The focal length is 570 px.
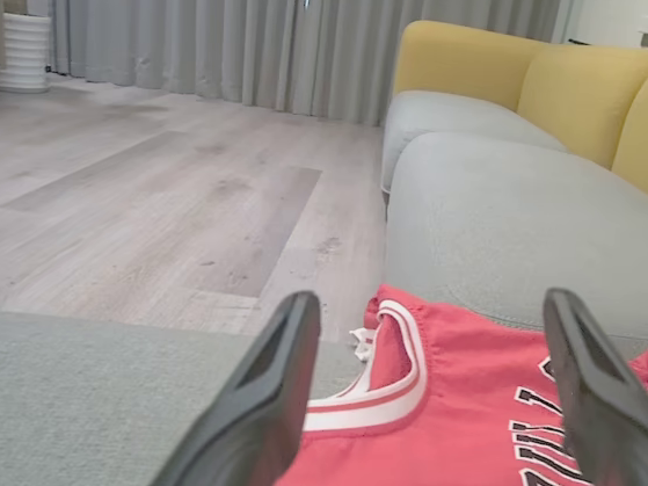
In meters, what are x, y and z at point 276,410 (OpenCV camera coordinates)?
(-0.006, 0.023, 0.079)

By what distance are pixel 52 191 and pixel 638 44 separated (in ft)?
6.99

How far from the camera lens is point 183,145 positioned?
2.44m

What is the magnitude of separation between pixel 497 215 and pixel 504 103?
204.0cm

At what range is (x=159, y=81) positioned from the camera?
12.107 feet

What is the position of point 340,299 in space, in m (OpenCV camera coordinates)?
(0.038, 0.127, 1.280)

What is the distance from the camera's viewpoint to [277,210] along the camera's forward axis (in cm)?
181.9

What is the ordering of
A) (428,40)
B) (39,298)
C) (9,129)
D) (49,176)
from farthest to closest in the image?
1. (428,40)
2. (9,129)
3. (49,176)
4. (39,298)

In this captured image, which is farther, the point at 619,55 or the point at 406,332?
the point at 619,55

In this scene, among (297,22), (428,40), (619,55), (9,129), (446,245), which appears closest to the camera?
(446,245)

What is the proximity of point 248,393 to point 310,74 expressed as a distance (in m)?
3.65

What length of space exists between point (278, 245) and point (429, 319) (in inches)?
47.44

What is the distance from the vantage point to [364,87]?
3562 millimetres

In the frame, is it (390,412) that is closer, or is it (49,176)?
(390,412)

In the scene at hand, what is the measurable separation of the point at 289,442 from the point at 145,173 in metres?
2.04

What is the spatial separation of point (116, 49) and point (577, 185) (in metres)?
3.28

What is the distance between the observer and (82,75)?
371.4cm

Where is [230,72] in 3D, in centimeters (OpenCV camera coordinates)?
(-55.3, -103.4, 362.1)

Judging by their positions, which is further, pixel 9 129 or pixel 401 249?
pixel 9 129

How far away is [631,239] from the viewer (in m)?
0.72

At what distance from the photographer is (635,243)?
71.6cm

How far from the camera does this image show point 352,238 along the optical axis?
65.88 inches

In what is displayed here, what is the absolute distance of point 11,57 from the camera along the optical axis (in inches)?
114.69
